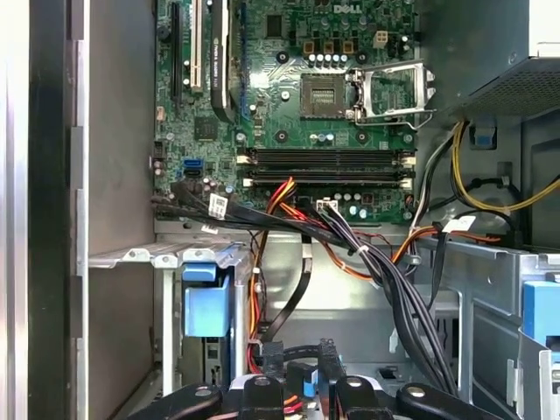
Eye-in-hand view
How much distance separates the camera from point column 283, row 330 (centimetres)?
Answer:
About 34.0 cm
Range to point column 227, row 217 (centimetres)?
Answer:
About 25.6 cm
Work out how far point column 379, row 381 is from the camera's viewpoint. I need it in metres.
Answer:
About 0.321 m
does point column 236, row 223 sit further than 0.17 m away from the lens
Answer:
Yes
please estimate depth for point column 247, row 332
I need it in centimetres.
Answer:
About 22.3 cm
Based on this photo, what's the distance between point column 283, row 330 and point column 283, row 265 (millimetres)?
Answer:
About 64 mm
